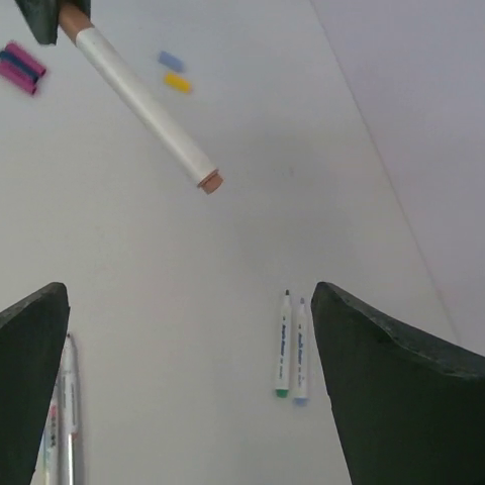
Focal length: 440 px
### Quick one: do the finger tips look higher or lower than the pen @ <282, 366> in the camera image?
Higher.

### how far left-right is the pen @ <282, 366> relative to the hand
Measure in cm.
Right by 9.0 centimeters.

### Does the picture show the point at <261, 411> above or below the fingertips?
Below.

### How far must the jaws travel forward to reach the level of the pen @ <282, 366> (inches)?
3.9 inches.

